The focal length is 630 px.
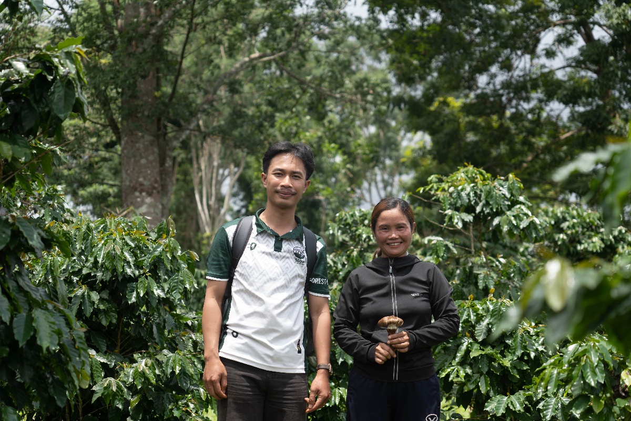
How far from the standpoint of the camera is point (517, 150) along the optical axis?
13.2 metres

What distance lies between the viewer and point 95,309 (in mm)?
3299

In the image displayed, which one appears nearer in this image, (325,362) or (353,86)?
(325,362)

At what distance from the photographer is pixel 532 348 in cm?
333

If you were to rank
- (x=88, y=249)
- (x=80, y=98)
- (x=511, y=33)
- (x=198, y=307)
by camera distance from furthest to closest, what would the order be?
(x=511, y=33), (x=198, y=307), (x=88, y=249), (x=80, y=98)

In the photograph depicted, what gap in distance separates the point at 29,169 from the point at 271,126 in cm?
1057

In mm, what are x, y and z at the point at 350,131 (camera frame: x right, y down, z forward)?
(1117, -2511, 19984)

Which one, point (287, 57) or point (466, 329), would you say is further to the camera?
point (287, 57)

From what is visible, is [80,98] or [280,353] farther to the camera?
[280,353]

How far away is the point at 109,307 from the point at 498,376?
2.12 meters

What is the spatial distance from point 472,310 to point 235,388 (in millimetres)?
1581

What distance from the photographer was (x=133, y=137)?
9.23 meters

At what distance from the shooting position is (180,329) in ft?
12.1

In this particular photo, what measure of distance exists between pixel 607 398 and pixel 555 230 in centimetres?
515

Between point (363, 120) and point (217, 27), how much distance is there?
462 inches

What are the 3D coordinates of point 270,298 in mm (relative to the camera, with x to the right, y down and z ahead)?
(-185, 356, 2547)

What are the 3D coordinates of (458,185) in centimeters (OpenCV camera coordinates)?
(105, -18, 460)

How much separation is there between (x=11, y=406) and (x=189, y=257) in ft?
4.80

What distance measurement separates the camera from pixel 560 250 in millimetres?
7609

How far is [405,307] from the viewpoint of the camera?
2.79 metres

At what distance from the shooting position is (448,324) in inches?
108

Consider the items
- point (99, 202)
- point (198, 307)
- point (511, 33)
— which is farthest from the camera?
point (99, 202)

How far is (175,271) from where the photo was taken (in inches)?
134
